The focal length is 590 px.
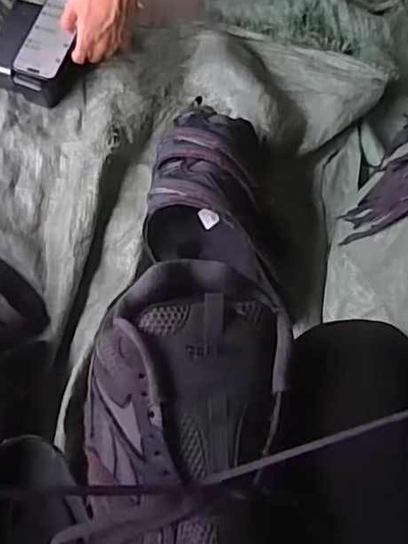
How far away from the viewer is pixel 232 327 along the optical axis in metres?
0.347

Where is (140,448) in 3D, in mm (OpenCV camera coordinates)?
(-38, 104, 342)

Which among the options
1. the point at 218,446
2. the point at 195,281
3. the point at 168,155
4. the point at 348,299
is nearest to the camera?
the point at 218,446

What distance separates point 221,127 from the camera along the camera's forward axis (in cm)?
75.3

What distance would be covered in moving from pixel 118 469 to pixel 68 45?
72.6 centimetres

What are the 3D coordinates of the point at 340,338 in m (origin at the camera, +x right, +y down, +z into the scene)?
(0.092, 0.045, 0.392)

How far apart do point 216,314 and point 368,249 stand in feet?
1.041

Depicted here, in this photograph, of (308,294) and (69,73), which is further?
(69,73)

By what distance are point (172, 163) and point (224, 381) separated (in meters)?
0.470

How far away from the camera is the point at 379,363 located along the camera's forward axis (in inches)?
14.74

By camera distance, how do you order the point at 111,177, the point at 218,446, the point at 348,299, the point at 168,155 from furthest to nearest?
the point at 111,177 → the point at 168,155 → the point at 348,299 → the point at 218,446

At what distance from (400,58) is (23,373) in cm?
73.8

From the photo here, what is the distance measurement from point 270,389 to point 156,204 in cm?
43.4

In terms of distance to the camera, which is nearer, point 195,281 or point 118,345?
point 118,345

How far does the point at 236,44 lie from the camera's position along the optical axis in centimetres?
92.4

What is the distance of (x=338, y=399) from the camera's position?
0.362 m

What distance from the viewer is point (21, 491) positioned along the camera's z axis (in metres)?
0.665

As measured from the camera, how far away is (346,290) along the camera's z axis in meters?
0.690

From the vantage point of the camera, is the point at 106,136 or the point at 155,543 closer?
the point at 155,543

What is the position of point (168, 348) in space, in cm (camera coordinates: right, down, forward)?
(-2.0, 4.4, 33.7)

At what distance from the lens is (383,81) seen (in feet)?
2.800

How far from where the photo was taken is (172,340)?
1.113 feet

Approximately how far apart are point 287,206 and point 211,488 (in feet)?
1.921
